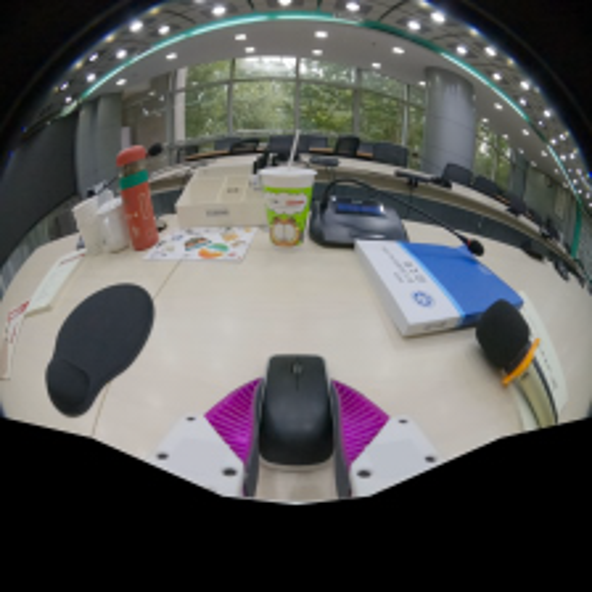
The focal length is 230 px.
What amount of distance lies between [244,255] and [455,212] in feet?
7.312

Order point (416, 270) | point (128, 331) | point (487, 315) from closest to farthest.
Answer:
point (487, 315)
point (128, 331)
point (416, 270)

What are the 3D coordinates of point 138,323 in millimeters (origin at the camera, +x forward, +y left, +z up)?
(242, 200, -36)

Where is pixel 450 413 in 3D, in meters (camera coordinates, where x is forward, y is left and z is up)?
(0.167, -0.153, -0.118)

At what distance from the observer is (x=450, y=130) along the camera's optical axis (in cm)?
217.3

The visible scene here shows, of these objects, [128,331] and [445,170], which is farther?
[445,170]

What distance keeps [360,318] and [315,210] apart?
27.0cm

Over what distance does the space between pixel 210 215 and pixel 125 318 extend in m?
0.301

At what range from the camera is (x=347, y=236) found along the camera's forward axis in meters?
0.406

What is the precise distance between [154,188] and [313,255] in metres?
1.688

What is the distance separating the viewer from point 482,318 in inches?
8.24

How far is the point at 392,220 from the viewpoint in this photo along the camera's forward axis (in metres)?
0.435

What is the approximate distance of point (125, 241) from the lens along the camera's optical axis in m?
0.404

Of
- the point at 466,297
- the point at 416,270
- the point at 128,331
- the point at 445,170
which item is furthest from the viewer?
the point at 445,170

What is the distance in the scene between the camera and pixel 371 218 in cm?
43.0

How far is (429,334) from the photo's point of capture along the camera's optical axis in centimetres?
25.3

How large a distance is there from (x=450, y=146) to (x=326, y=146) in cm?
229.0

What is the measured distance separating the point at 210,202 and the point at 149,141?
5265 mm

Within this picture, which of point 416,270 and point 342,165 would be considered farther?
point 342,165

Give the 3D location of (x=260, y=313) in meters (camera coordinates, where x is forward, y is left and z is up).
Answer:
(0.275, 0.043, -0.021)

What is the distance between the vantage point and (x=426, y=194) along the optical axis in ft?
4.417

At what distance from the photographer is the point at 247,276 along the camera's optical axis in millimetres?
334

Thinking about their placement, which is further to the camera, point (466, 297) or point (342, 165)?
point (342, 165)
